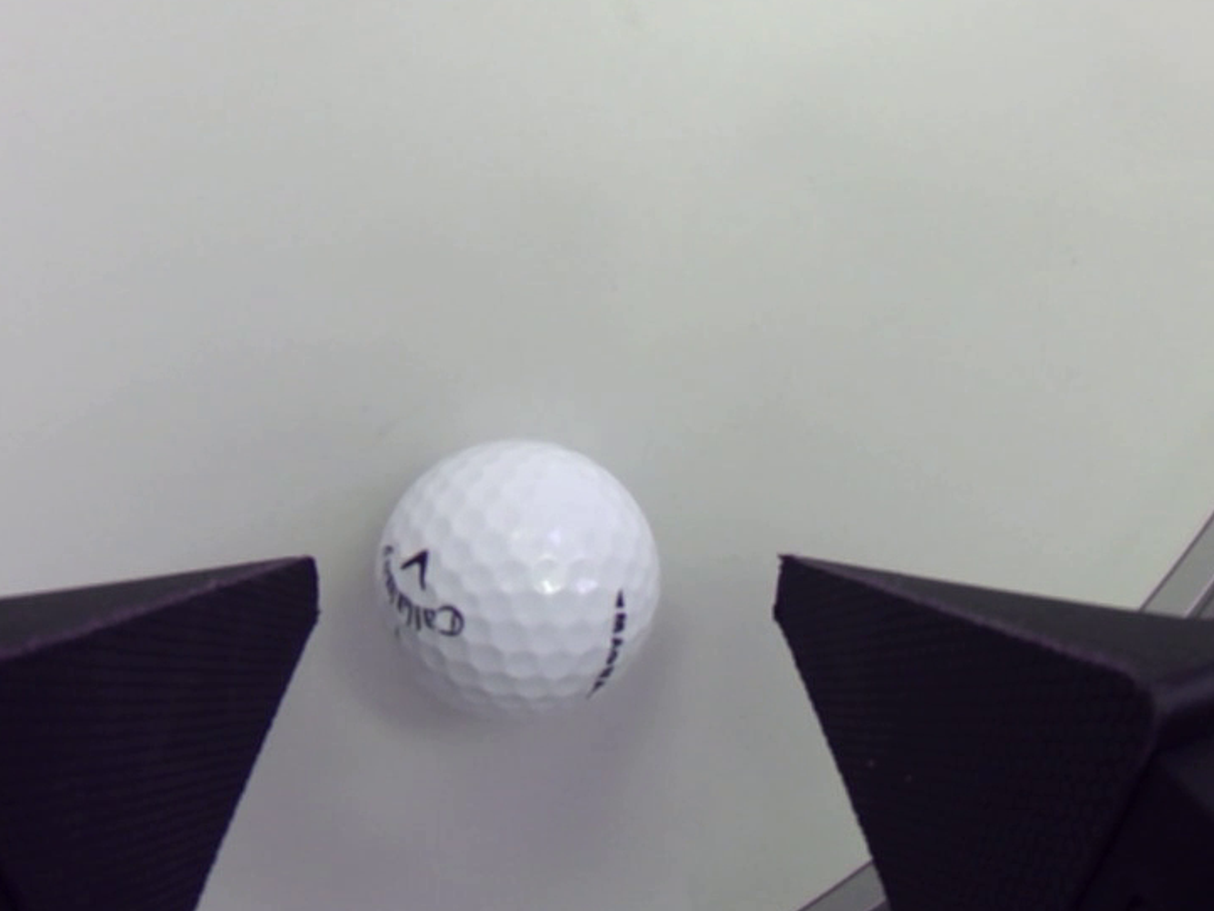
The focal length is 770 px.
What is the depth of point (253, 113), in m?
0.125
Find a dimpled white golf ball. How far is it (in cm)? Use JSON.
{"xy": [517, 544], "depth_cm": 9.7}
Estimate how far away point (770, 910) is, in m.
0.154
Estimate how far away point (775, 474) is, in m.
0.134
